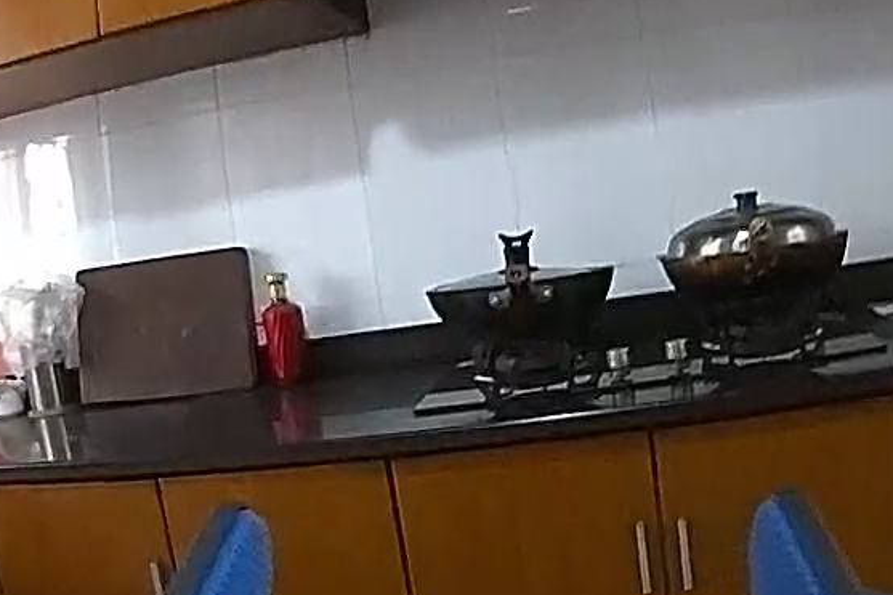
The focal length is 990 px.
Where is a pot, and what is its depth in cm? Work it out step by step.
Position in the image: (751, 252)
Edge pixels: (661, 261), (841, 229)
Size in pixels = √((841 − 661)² + (261 − 229)²) = 183 px
Real size ≈ 29.0 cm
Distance from the camera = focal length × real size ÷ size in pixels = 990 × 29.0 ÷ 183 = 156.9 cm
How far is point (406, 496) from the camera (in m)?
1.370
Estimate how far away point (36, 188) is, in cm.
203.9
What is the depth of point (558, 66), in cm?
188.3
